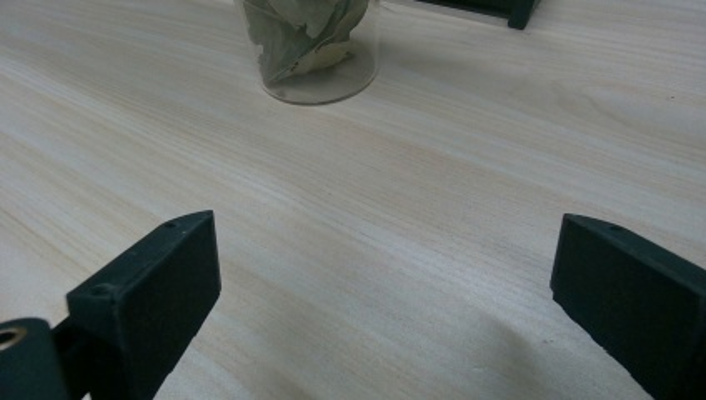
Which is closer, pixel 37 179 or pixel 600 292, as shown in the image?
pixel 600 292

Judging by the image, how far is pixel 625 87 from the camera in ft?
0.570

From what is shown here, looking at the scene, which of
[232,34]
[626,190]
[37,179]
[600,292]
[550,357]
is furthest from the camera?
[232,34]

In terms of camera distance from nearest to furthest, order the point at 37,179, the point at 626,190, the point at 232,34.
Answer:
the point at 626,190, the point at 37,179, the point at 232,34

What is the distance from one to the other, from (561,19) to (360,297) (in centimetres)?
20.8

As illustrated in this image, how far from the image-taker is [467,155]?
153 mm

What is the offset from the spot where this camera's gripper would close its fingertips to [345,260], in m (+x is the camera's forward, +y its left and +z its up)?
(0.014, 0.011, -0.015)

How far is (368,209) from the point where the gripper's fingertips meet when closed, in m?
0.027

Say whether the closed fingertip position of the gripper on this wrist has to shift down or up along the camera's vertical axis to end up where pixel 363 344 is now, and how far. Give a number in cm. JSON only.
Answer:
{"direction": "down", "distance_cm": 3.7}

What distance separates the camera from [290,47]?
0.526ft

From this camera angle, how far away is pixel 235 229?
0.137 metres

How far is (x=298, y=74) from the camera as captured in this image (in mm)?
169

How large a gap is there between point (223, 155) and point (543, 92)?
0.505ft

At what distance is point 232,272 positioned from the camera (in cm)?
12.6

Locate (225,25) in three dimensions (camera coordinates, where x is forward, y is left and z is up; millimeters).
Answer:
(231, 81, 111)

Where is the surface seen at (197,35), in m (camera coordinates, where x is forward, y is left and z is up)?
(0.226, 0.097, 0.103)

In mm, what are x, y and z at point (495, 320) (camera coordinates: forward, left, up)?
(111, -44, -37)

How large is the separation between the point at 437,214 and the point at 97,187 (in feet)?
0.468

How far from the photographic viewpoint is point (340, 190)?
145mm

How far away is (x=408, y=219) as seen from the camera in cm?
13.6

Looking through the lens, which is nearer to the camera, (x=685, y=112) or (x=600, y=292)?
(x=600, y=292)

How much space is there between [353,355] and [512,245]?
66mm

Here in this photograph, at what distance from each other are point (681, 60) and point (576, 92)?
0.063 m

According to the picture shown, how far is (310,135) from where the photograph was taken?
0.166 metres

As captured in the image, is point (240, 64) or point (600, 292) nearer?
point (600, 292)

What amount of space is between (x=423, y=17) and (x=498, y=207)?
0.476 feet

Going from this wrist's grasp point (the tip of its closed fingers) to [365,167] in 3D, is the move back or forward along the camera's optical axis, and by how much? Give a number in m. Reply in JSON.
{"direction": "forward", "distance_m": 0.040}
